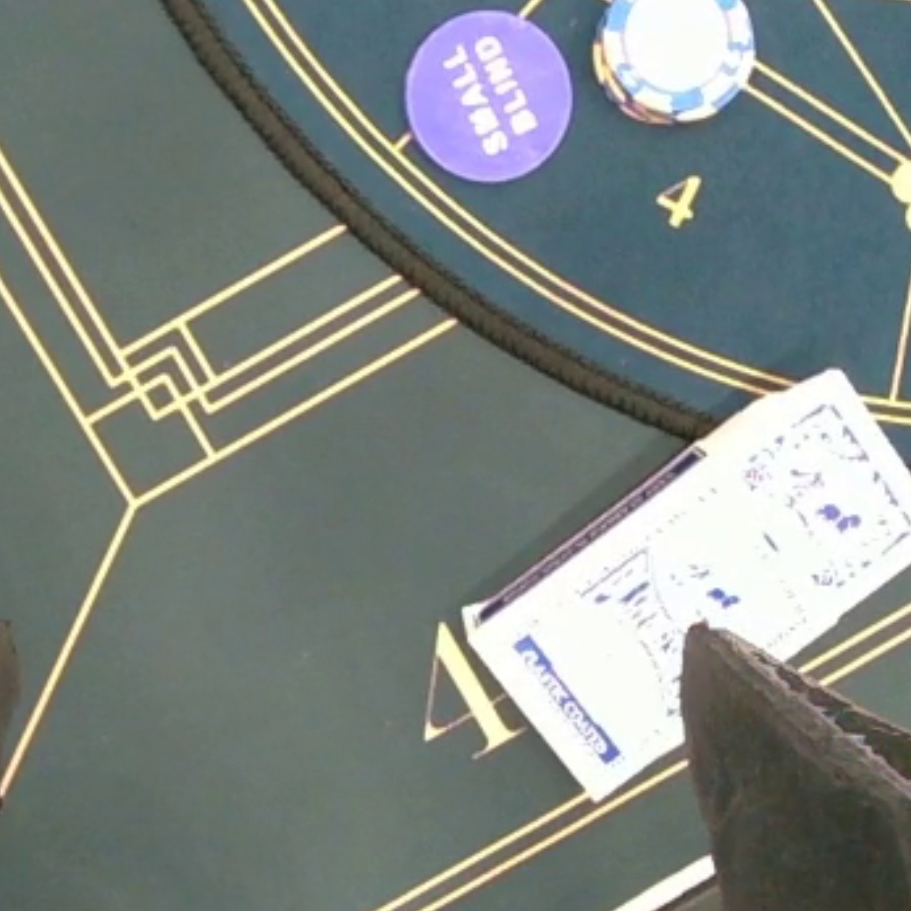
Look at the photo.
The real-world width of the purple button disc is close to 0.047 m.
